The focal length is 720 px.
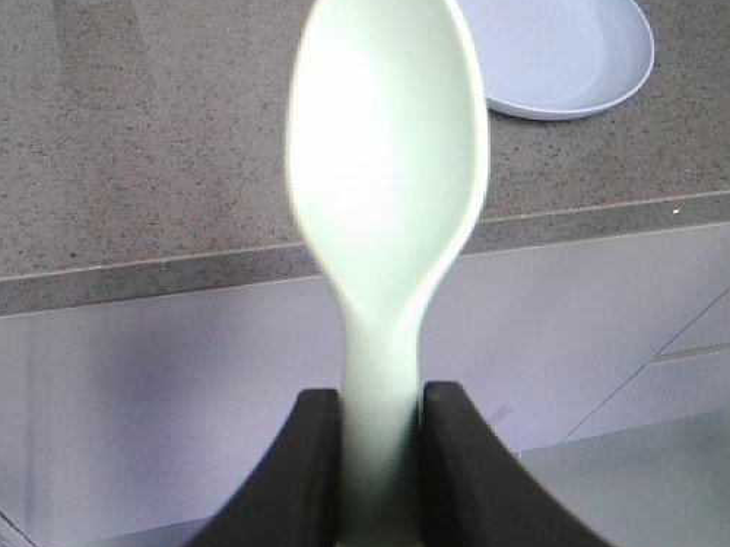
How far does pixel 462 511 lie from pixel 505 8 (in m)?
0.629

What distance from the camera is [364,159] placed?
13.0cm

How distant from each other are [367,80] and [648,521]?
1.353 m

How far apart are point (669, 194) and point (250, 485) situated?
21.48 inches

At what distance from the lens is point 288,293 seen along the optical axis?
0.547 m

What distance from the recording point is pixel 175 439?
754 mm

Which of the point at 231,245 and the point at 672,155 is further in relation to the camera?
the point at 672,155

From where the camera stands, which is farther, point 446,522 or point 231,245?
point 231,245

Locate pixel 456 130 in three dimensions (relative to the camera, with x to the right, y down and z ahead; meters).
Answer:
(0.017, -0.026, 0.128)

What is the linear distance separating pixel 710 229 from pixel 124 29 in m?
0.519

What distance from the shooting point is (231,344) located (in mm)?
599

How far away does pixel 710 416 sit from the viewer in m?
1.426

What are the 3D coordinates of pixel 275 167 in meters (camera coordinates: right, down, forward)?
(-0.064, -0.077, 0.518)

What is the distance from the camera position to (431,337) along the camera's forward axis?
0.693 m

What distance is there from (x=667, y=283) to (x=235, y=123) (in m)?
0.455

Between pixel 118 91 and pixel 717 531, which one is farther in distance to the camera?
pixel 717 531

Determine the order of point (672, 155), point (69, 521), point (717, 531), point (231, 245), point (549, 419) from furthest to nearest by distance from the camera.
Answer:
point (717, 531) → point (549, 419) → point (69, 521) → point (672, 155) → point (231, 245)

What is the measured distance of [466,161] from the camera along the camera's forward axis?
0.410 ft

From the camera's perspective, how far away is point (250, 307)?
55.2cm

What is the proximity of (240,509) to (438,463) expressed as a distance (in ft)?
0.093

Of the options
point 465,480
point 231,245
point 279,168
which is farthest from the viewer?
point 279,168

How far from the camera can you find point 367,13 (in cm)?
13.6

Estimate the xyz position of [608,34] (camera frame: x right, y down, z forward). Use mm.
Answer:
(218, -215, 639)
